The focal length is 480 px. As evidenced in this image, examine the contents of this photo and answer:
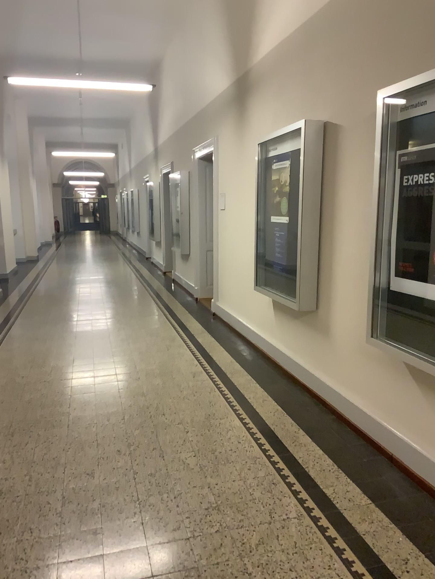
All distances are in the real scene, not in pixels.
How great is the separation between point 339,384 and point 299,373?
721 millimetres

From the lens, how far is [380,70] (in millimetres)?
2939

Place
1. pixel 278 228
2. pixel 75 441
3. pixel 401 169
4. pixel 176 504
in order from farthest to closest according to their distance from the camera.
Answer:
pixel 278 228, pixel 75 441, pixel 401 169, pixel 176 504

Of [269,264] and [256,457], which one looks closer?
[256,457]

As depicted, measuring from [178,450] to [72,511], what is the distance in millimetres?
798

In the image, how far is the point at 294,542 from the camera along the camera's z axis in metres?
2.26

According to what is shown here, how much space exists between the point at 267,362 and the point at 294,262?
50.8 inches

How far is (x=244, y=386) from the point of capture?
4.12 m

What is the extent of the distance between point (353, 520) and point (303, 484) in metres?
0.38

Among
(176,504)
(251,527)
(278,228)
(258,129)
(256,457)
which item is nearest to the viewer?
(251,527)

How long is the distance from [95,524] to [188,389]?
1797 mm

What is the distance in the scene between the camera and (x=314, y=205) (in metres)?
3.76

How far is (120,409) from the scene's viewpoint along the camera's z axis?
146 inches

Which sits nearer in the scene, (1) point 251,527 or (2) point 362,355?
(1) point 251,527

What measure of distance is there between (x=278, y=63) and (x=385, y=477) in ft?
11.9

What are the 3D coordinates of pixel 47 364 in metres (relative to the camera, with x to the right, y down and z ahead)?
(-1.67, 0.80, 4.75)

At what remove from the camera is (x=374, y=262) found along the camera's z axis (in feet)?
10.1

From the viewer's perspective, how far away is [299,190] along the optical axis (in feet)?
12.9

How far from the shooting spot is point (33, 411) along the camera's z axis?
3.67 meters

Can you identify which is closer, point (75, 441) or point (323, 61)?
point (75, 441)

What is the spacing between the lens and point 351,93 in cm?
328

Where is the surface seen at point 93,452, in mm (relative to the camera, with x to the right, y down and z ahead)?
(-788, 1080, 3066)

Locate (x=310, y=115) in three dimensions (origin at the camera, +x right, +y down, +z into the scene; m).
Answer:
(0.74, -1.33, 3.81)
